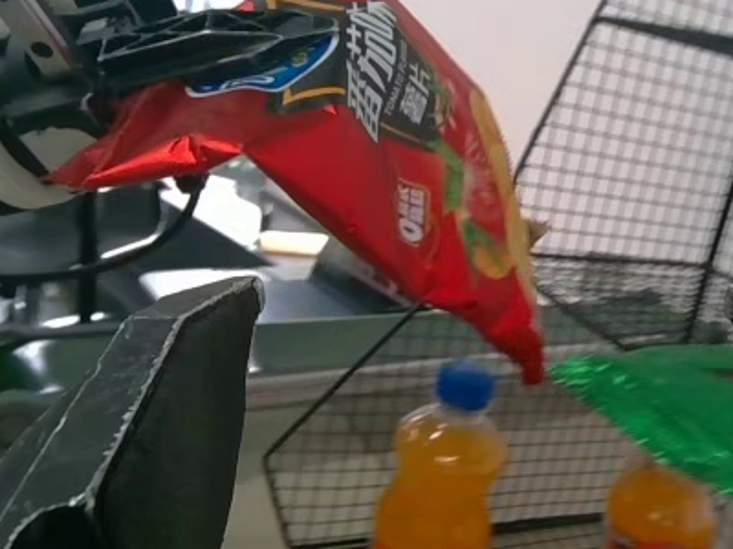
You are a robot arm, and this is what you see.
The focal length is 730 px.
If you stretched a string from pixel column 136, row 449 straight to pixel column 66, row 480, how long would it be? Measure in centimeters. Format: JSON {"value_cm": 0.6}
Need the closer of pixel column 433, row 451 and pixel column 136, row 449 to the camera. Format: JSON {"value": "pixel column 136, row 449"}
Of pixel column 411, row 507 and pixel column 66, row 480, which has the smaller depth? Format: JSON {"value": "pixel column 66, row 480"}
